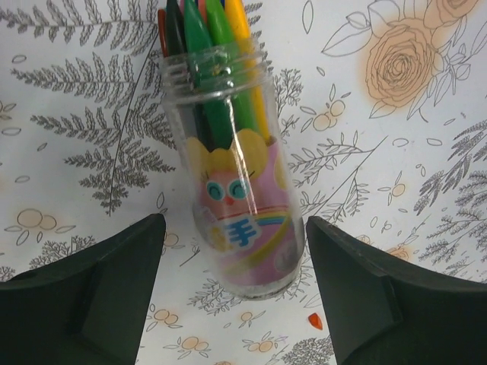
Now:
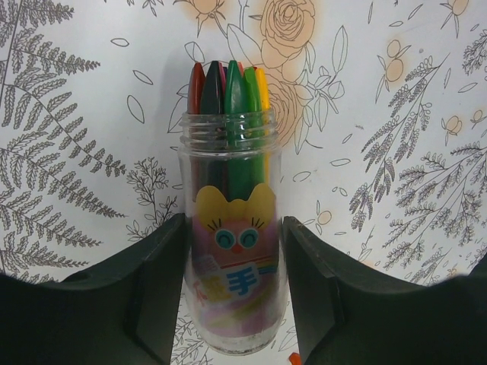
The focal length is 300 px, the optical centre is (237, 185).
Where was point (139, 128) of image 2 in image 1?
[302, 36]
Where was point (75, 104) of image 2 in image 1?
out of view
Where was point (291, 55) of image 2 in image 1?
[446, 22]
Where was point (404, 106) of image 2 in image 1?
out of view
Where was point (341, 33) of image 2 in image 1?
out of view
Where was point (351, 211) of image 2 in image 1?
[420, 193]
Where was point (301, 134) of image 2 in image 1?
[419, 102]
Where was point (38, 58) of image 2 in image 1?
out of view
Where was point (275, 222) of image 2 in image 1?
moved
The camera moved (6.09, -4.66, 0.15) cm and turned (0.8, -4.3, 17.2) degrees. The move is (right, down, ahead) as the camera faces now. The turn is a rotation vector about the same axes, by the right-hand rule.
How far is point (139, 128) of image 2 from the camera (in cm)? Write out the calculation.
In image 1: (302, 36)
Lens distortion: small
Corrected for the turn = (302, 36) rotated by (-0.8, 4.3, -17.2) degrees = (278, 23)
Shift in x = 278 - 139 = 139 px
Pixels from centre = 278 - 237 = 41 px
Depth = (focal length × move right - pixels from centre × move ahead) / shift = (300 × 6.09 - 41 × 0.15) / 139 = (1827 - 6.15) / 139 = 1820.85 / 139 = 13.1 cm
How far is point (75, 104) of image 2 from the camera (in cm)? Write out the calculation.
In image 1: out of view, so can't triangulate
Estimated depth ≈ 11.9 cm
